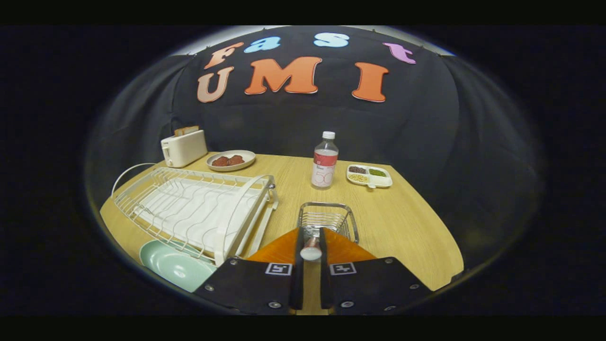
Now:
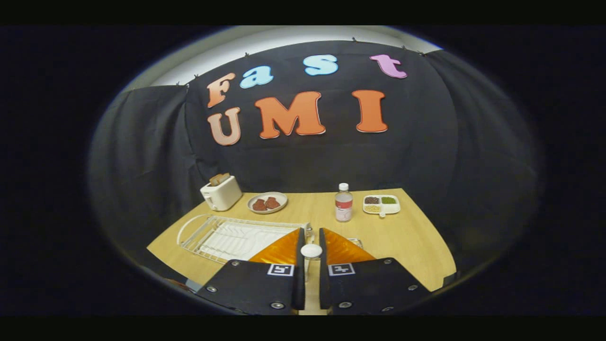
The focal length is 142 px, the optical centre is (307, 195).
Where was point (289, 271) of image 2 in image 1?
on the gripper
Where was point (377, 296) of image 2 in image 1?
on the gripper
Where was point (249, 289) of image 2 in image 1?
on the gripper
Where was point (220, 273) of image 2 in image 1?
on the gripper
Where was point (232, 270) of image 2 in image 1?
on the gripper
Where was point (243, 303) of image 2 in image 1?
on the gripper
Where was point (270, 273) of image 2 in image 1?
on the gripper
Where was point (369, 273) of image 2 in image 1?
on the gripper
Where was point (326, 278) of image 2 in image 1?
on the gripper
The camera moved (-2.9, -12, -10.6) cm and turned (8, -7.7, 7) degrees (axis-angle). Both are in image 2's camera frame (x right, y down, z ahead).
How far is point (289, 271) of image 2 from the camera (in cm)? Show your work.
Match in image 1: it moves with the camera, so can't triangulate
Estimated depth ≈ 7.3 cm
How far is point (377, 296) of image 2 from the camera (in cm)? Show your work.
Match in image 1: it moves with the camera, so can't triangulate
Estimated depth ≈ 4.9 cm
